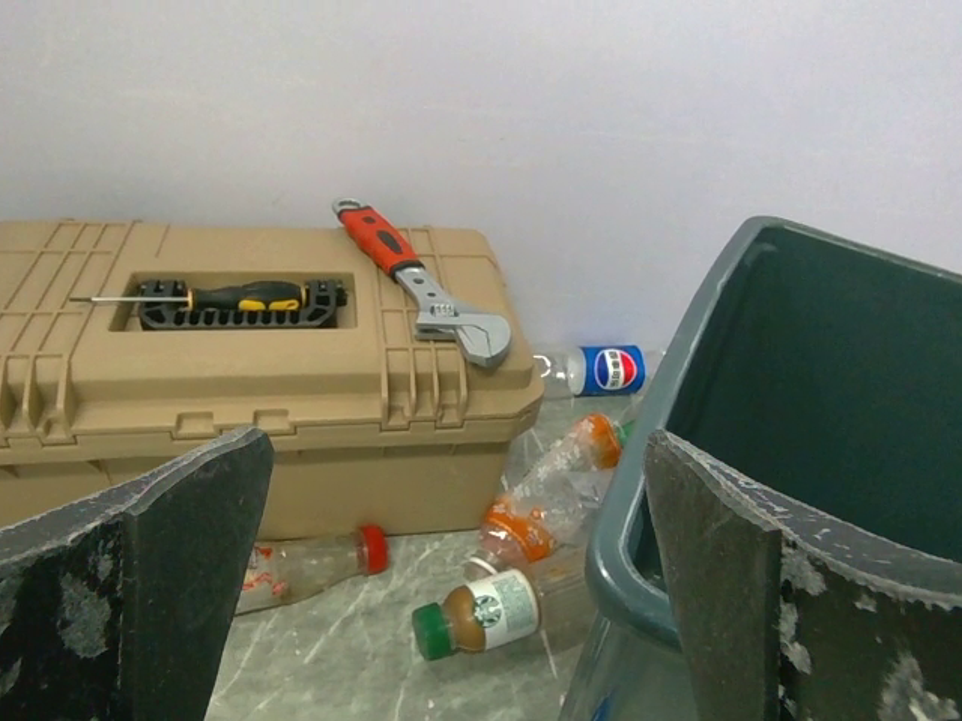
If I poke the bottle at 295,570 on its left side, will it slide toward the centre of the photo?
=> Yes.
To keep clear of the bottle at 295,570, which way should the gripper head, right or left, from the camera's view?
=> Right.
